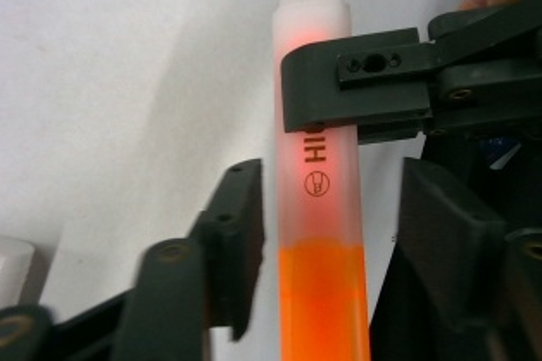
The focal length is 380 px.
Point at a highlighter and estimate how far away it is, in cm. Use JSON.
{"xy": [323, 308], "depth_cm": 10.2}
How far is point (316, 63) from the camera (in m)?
0.084
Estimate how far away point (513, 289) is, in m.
0.063
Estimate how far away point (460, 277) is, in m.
0.073
